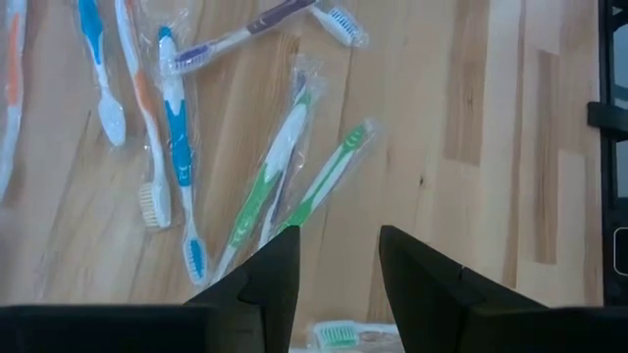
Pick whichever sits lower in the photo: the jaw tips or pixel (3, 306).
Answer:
Pixel (3, 306) is lower in the photo.
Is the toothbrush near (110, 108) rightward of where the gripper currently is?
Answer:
No
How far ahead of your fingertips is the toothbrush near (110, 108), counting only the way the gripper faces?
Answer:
11.5cm or so.
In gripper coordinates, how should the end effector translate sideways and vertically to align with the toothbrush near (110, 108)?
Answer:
It's 14.7cm to the left and 2.9cm up in the gripper's frame.
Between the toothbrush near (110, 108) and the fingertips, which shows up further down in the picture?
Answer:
In the picture, the fingertips appear further down.
